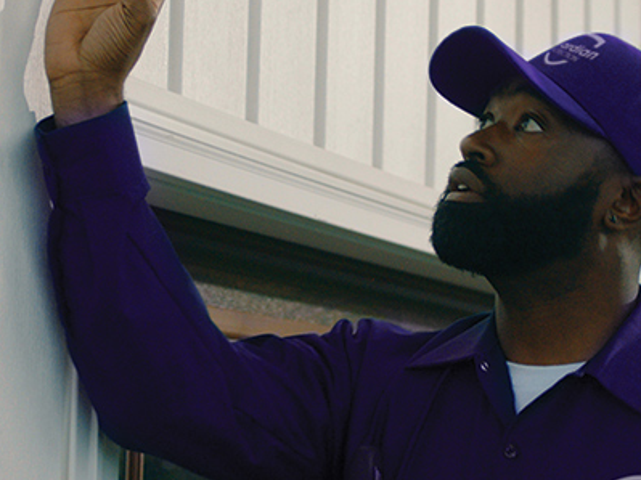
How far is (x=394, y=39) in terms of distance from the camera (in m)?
2.06

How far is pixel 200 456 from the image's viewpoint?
4.88 ft

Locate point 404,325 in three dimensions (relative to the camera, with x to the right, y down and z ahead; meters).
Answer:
(0.17, 0.17, 2.45)

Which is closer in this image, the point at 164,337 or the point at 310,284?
the point at 164,337

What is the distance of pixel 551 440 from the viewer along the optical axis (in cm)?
154

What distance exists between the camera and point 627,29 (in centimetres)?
291

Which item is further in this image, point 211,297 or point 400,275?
point 400,275

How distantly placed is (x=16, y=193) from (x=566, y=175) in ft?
2.51

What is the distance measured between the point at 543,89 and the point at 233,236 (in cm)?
54

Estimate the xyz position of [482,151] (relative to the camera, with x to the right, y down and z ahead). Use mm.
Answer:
(224, -122, 1706)

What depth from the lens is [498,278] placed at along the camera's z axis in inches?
66.2

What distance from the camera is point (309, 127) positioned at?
1.85 meters

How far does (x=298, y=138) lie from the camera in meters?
1.81

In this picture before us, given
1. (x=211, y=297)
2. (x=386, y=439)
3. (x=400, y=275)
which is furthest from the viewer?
(x=400, y=275)

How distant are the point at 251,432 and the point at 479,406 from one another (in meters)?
0.30

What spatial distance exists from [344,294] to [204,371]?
82cm

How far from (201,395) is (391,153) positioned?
0.73m

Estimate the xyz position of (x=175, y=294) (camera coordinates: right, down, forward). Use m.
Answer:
(-0.17, 0.06, 1.44)

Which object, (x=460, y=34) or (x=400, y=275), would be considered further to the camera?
(x=400, y=275)

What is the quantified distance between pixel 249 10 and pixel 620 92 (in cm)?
53

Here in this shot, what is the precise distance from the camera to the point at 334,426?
1.65 metres

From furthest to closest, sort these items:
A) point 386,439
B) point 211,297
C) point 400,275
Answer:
1. point 400,275
2. point 211,297
3. point 386,439

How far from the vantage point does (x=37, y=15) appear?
4.52ft
